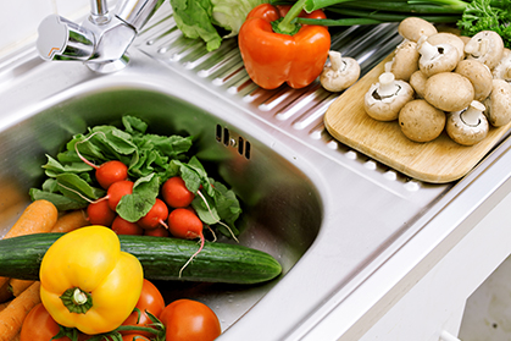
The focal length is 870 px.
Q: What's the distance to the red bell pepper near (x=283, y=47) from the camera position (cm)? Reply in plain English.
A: I'd say 87.5 centimeters.
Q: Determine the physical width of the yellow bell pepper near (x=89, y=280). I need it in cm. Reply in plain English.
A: Maybe 8.5 centimeters.
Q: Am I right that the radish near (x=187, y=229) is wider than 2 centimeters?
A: Yes
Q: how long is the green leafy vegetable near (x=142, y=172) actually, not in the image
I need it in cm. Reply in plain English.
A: It's 19.5 centimeters long.
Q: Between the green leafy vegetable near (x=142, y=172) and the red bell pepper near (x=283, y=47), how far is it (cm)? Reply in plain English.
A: I get 19.0 centimeters.
